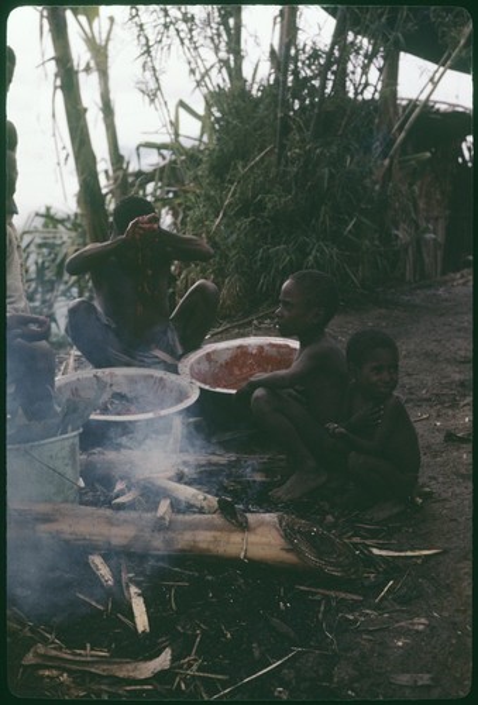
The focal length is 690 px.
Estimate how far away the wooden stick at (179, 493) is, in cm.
291.4
